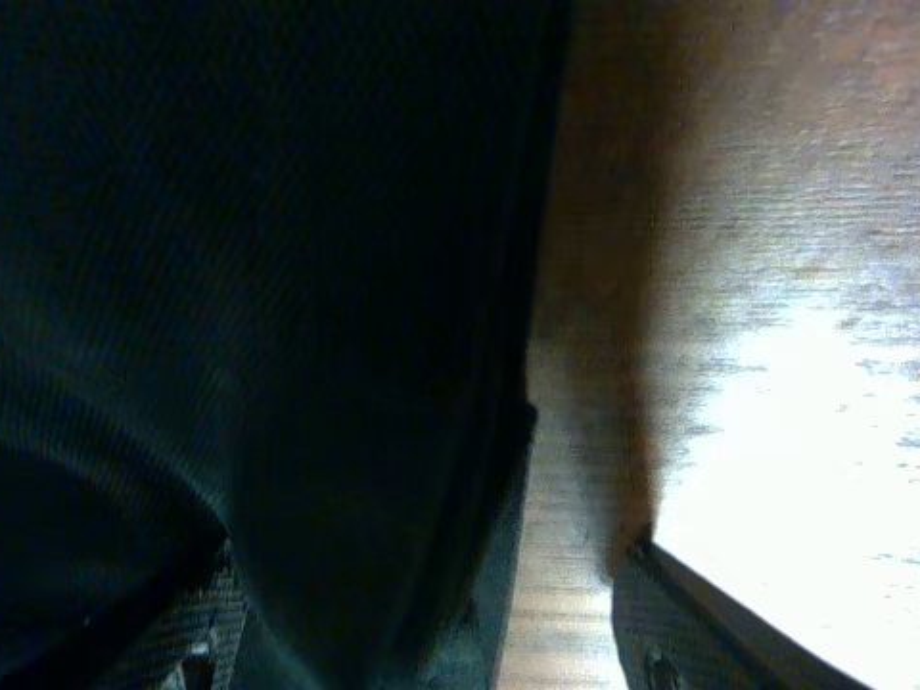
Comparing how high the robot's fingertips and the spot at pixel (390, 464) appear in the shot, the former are lower.
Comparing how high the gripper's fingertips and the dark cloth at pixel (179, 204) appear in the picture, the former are lower.
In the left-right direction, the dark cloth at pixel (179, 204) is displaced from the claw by 2.9 centimetres to the left.
